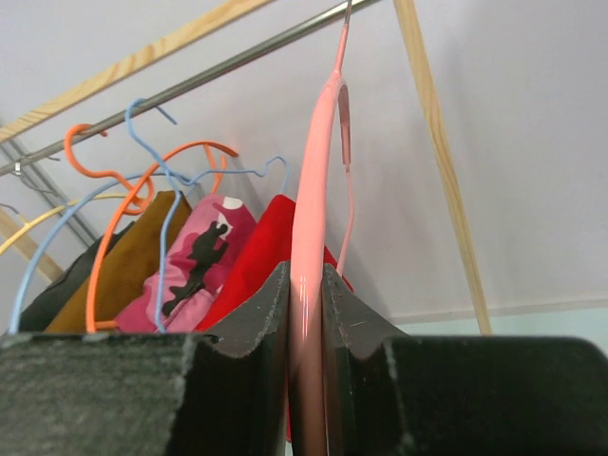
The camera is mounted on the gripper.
Depth estimate for the surface at column 436, row 237, please. In m, please. Answer in JSON.
Answer:
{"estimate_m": 0.618}
Distance of the surface at column 562, row 78 from the lens in m? Answer in JSON.
Answer:
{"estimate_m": 0.443}
Which is more close to camera, the surface at column 270, row 91 or the surface at column 279, row 420? Answer in JSON.
Answer:
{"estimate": "surface at column 279, row 420"}
Work out how far the surface at column 519, row 312 is from the camera's viewpoint. In m, please. Answer in JSON.
Answer:
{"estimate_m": 0.644}
